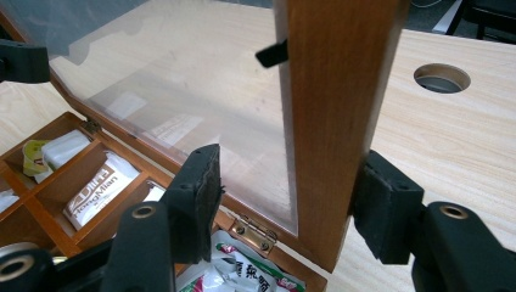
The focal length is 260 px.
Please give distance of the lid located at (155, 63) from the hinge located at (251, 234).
94mm.

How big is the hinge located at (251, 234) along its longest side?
24mm.

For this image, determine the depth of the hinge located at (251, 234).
139mm.

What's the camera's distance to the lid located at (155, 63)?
92mm.

